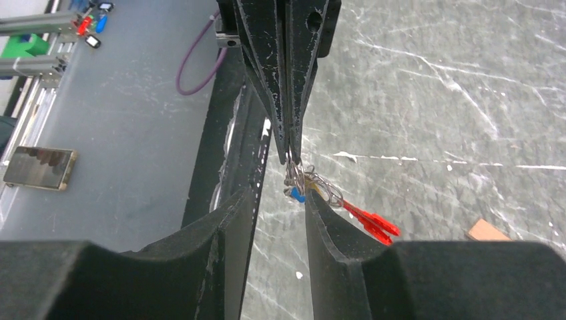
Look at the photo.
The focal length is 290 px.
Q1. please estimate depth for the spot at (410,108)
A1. 41.7 centimetres

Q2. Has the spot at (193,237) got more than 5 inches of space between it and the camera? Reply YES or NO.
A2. NO

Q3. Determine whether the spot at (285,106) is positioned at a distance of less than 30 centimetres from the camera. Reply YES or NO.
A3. YES

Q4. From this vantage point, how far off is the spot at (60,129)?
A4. 58.4 centimetres

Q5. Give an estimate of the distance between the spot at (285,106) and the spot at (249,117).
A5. 32.4 centimetres

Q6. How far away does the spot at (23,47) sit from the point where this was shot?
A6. 68.9 centimetres

